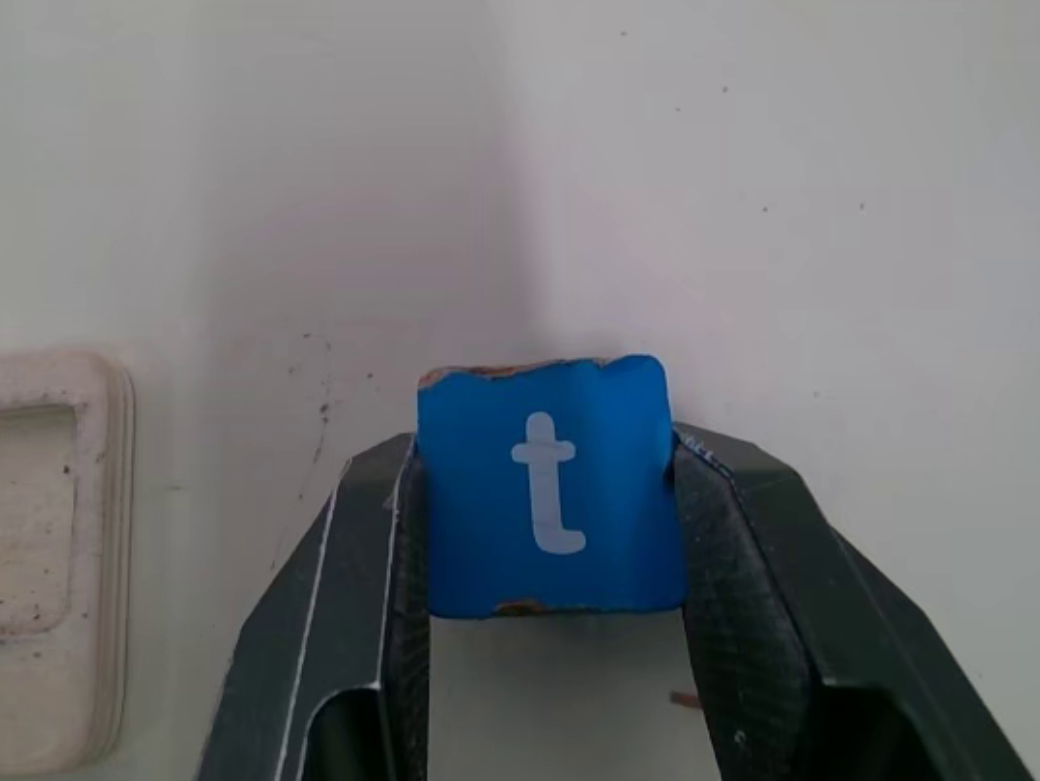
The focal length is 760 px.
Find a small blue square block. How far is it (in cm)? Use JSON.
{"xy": [546, 459], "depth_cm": 9.2}
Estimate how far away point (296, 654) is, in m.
0.061
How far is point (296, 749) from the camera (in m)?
0.055
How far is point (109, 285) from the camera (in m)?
0.121
